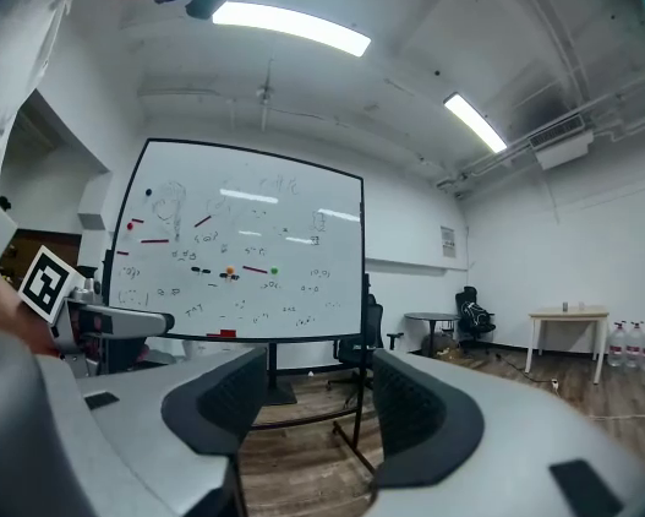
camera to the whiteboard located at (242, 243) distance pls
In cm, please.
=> Around 75.8 centimeters.
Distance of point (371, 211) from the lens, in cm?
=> I'd estimate 252.2 centimeters.
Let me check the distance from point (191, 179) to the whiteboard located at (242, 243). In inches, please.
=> 15.4 inches or so.
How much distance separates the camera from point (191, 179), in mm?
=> 693 millimeters.
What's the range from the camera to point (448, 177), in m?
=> Close to 2.828 meters.
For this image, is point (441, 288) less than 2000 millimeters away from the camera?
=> No
